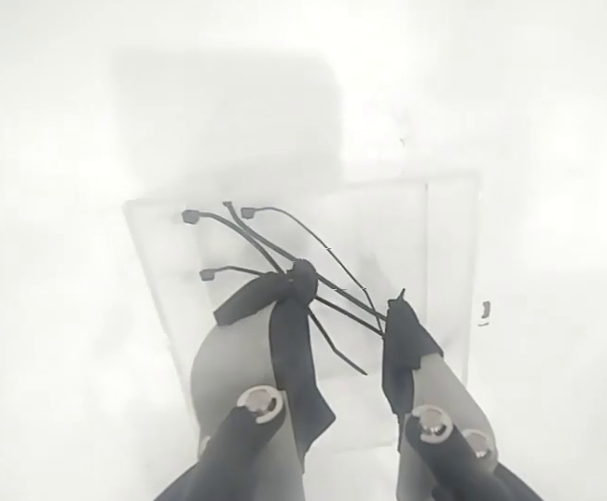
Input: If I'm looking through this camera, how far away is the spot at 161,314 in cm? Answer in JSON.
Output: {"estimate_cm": 16.7}
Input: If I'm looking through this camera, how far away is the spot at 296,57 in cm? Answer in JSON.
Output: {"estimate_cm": 14.3}
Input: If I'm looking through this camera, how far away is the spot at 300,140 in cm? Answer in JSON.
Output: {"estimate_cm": 15.0}
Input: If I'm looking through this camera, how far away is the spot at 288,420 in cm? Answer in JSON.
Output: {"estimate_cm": 8.7}
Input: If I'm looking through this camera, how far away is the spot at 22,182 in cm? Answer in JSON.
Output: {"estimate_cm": 15.6}
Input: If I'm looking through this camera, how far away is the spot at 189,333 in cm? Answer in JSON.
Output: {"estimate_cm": 16.9}
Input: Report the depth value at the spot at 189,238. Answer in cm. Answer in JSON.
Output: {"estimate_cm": 15.9}
